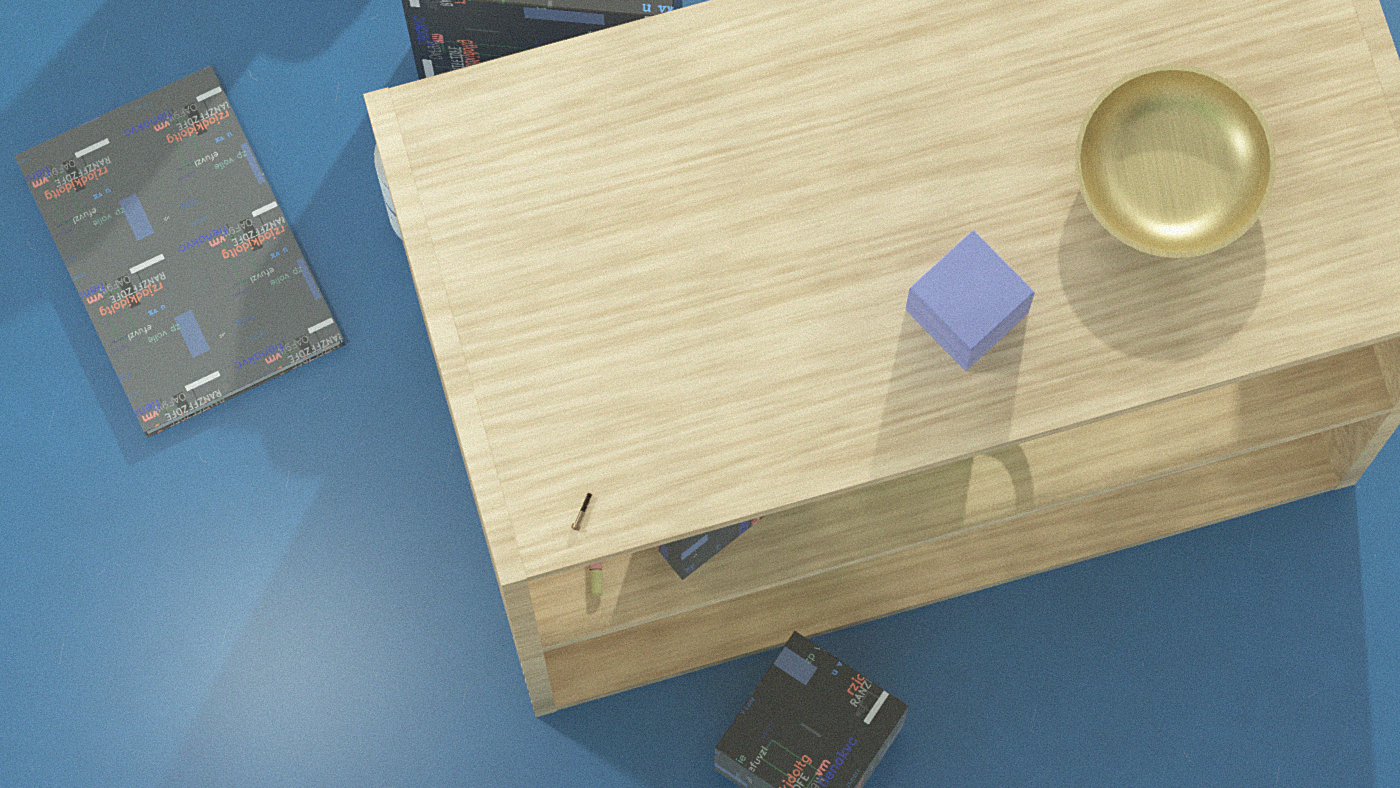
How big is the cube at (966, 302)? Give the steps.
Physical span ≈ 5.3 cm
Endpoints: (932, 336), (1006, 264)
Span in pixels = sqrt((1006 - 932)^2 + (336 - 264)^2) = 103 px
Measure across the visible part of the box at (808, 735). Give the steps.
Physical span ≈ 8.4 cm
Endpoints: (750, 696), (869, 776)
Span in pixels = sqrt((869 - 750)^2 + (776 - 696)^2) = 143 px
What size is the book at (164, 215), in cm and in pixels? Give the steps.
Physical span ≈ 20.0 cm
Endpoints: (114, 109), (246, 391)
Span in pixels = sqrt((246 - 114)^2 + (391 - 109)^2) = 311 px
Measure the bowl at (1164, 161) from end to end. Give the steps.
Physical span ≈ 10.2 cm
Endpoints: (1075, 161), (1275, 161)
Span in pixels = 1275 - 1075 = 200 px
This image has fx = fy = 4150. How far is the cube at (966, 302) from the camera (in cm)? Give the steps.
Distance from the camera = focal length * physical span / span in pixels = 4150 * 5.3 / 103 = 213.5 cm
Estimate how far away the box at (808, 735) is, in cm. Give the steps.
Distance from the camera = focal length * physical span / span in pixels = 4150 * 8.4 / 143 = 243.8 cm
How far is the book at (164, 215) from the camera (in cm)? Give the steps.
Distance from the camera = focal length * physical span / span in pixels = 4150 * 20.0 / 311 = 266.9 cm
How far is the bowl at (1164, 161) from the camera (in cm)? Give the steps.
Distance from the camera = focal length * physical span / span in pixels = 4150 * 10.2 / 200 = 211.7 cm
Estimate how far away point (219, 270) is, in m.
2.57
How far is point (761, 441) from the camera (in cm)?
211.9
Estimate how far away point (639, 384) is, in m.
2.13
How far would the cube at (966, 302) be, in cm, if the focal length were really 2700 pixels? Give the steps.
Distance from the camera = focal length * physical span / span in pixels = 2700 * 5.3 / 103 = 138.9 cm
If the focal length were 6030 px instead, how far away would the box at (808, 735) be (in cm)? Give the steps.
Distance from the camera = focal length * physical span / span in pixels = 6030 * 8.4 / 143 = 354.2 cm
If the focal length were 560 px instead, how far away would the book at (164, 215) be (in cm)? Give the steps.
Distance from the camera = focal length * physical span / span in pixels = 560 * 20.0 / 311 = 36.0 cm
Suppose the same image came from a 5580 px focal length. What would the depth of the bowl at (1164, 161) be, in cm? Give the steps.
Distance from the camera = focal length * physical span / span in pixels = 5580 * 10.2 / 200 = 284.6 cm
